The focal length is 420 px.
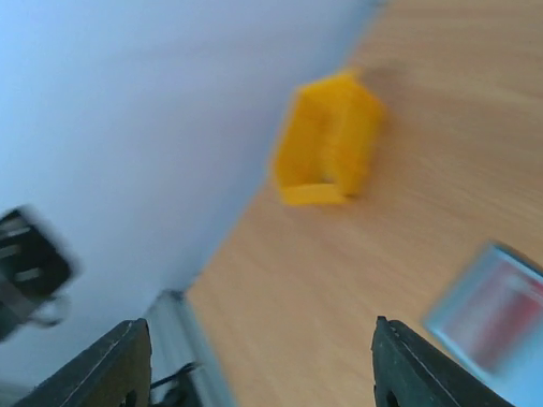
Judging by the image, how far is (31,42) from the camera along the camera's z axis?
1.949ft

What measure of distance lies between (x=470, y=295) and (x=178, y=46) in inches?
22.08

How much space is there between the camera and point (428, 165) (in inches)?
19.75

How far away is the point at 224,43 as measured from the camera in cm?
71.1

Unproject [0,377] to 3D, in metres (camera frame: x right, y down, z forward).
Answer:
(-0.505, 0.324, 0.772)

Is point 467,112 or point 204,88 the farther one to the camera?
point 204,88

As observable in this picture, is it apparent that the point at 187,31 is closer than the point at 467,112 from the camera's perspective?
No

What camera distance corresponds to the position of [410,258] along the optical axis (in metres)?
0.465

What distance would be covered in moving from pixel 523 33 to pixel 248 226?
47.3cm

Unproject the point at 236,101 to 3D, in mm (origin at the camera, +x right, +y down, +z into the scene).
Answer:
(-63, -185, 759)

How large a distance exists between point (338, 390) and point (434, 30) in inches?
19.53

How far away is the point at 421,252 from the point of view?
457mm

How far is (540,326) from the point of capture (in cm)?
33.7

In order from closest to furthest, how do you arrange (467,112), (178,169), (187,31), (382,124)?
(467,112) < (382,124) < (187,31) < (178,169)

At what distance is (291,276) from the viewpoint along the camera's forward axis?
590mm

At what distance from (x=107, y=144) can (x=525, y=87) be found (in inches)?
23.51

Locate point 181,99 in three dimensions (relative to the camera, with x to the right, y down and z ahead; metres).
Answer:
(-0.154, -0.179, 0.717)

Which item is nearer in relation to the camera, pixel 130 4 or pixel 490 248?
pixel 490 248

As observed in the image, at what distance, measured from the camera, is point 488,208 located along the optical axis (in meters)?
0.423

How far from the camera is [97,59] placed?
2.096ft

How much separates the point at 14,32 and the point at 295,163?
447 mm

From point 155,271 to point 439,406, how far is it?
0.805 metres

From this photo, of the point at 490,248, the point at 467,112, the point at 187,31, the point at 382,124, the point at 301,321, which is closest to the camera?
the point at 490,248
